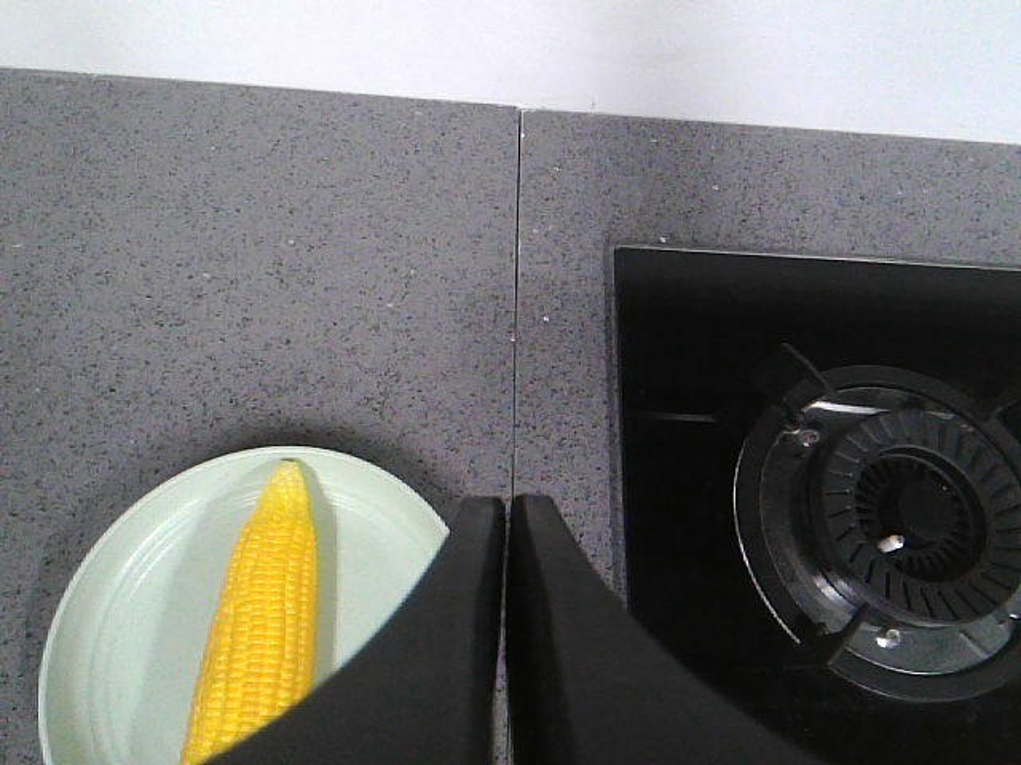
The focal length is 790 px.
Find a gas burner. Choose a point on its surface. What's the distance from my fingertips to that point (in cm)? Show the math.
Where the fingertips would meet: pixel (508, 555), depth ≈ 12.0 cm
Gas burner: pixel (878, 490), depth ≈ 40.7 cm
Forward = object depth - fingertip depth = 40.7 - 12.0 = 28.7 cm
Right of the fingertips ≈ 19.0 cm
Down from the fingertips ≈ 3.7 cm
Straight-line distance = √(forward² + right² + down²) = √(28.7² + 19.0² + 3.7²) = 34.6 cm
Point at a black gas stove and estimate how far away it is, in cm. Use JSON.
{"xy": [820, 410], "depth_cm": 43.3}
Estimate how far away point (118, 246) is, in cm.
45.6
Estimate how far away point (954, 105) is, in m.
0.52
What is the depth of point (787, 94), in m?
0.51
